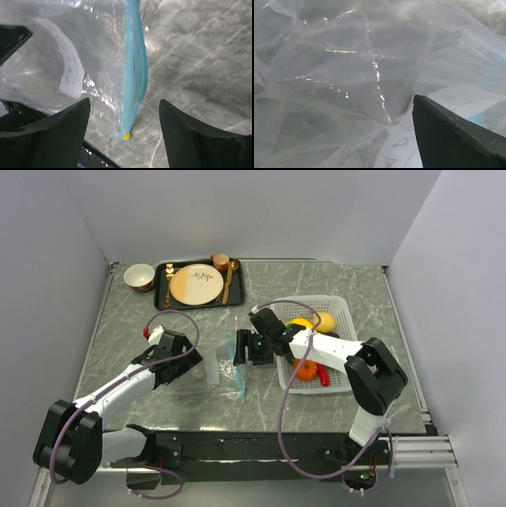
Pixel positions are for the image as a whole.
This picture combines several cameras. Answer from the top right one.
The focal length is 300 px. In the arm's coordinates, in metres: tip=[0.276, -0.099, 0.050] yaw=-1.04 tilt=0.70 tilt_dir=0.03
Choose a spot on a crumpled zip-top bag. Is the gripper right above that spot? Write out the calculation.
Crumpled zip-top bag: at (326, 18)
Going straight down, the gripper lands at: (306, 76)
Offset right in the picture ≈ 0.013 m
Offset up in the picture ≈ 0.036 m
Picture right, in the arm's axes = (cos(yaw), sin(yaw)) = (cos(-1.04), sin(-1.04)) = (0.506, -0.862)
Picture up, in the arm's axes = (-sin(yaw), cos(yaw)) = (0.862, 0.506)
Move = offset right × picture right + offset up × picture up = 0.013 × (0.506, -0.862) + 0.036 × (0.862, 0.506) = (0.038, 0.007) m
New position = tip + move = (0.276, -0.099) + (0.038, 0.007) = (0.314, -0.092) m
Length of the move = √(0.038² + 0.007²) = 0.039 m
Lined up (within 0.02 m)? 0.039 ≥ 0.02, so no
